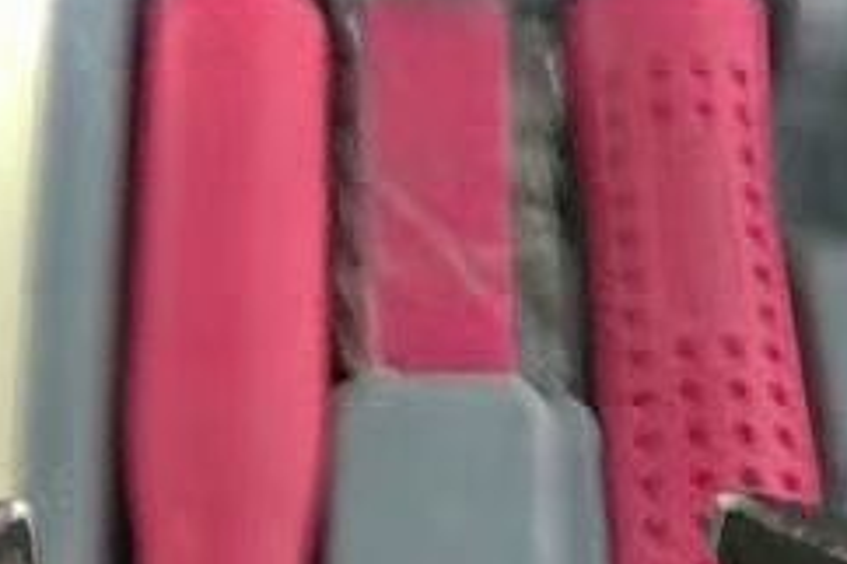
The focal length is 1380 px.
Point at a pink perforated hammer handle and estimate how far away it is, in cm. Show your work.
Pixel: (698, 366)
Edge pixels: (612, 442), (807, 424)
Size in pixels = sqrt((807 - 612)^2 + (442 - 424)^2) = 196 px
Real size: about 1.9 cm
Depth = focal length * real size / size in pixels = 1380 * 1.9 / 196 = 13.4 cm
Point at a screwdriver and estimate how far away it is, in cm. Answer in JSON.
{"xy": [229, 355], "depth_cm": 14.2}
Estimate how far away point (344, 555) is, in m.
0.14
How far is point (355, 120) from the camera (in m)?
0.15
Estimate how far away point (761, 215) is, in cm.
14.3
